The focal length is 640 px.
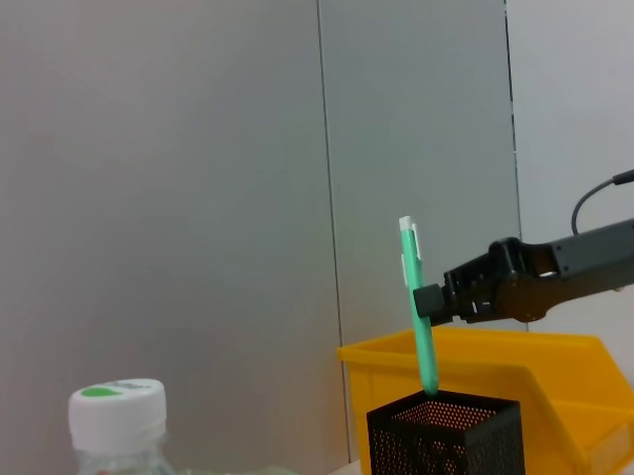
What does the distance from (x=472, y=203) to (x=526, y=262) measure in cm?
44.8

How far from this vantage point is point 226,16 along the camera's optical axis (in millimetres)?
550

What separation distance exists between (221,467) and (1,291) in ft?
0.739

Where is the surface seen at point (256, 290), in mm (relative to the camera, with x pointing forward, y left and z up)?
(556, 53, -46)

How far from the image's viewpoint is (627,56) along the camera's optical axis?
0.831m

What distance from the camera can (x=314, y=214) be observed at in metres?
0.615

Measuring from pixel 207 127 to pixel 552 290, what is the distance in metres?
0.295

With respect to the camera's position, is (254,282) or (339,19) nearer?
(254,282)

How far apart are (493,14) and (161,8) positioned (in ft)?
1.832

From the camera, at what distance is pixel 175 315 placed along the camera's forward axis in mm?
497

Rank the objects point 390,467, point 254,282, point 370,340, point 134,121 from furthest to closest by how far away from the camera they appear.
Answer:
point 370,340
point 254,282
point 134,121
point 390,467

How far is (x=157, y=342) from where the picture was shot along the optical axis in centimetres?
48.4

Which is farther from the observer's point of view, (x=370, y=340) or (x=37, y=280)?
(x=370, y=340)

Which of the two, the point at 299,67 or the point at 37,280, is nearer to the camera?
the point at 37,280

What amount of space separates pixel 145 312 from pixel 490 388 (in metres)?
0.265

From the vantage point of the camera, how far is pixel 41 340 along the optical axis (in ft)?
1.393

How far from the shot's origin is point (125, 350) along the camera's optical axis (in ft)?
1.530

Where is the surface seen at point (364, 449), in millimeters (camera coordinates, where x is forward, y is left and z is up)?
(583, -43, -192)

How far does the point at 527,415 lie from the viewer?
471 millimetres

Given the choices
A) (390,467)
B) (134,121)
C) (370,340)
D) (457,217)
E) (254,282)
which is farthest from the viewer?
(457,217)

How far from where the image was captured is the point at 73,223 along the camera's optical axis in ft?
1.452

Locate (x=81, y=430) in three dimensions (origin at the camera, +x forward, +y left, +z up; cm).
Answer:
(21.1, 7.6, -6.3)

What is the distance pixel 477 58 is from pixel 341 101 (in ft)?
0.988
